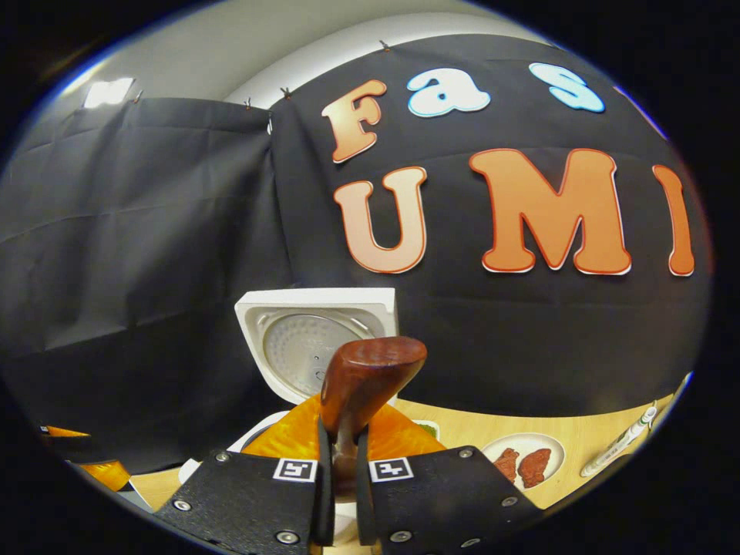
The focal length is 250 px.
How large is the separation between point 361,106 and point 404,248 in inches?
20.57

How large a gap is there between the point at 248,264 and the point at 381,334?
75.9 centimetres

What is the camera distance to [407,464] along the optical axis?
6.2 cm

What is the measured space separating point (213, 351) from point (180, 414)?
0.372 metres

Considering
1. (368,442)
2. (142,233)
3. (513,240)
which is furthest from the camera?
(142,233)

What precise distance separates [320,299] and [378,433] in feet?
0.678

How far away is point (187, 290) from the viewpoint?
0.729m

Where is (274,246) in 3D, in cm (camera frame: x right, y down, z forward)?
(-37.8, -14.4, 93.1)

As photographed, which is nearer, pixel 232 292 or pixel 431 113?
pixel 431 113

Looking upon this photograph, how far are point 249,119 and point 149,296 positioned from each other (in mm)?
994

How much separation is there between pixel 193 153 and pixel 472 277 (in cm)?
109.3

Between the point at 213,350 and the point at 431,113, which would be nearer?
the point at 431,113

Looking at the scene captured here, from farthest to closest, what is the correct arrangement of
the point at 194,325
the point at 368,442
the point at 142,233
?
1. the point at 194,325
2. the point at 142,233
3. the point at 368,442

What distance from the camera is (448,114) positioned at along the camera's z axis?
18.62 inches

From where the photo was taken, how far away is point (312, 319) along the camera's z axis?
0.291m

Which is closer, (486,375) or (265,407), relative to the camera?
(486,375)

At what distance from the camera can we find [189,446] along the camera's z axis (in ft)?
1.951

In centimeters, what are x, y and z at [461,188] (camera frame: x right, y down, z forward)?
(21.5, -23.0, 51.0)

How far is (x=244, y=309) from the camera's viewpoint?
30.3 centimetres

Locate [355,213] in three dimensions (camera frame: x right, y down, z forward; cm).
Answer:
(-3.8, -21.1, 69.3)

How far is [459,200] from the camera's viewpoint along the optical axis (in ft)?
1.705

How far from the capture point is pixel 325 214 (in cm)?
77.4

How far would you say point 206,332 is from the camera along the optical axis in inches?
31.33
